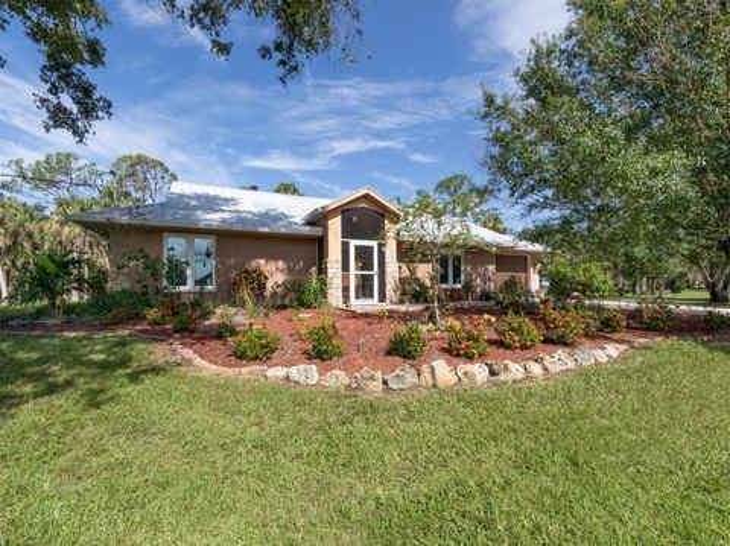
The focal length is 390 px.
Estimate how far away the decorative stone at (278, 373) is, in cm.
589.5
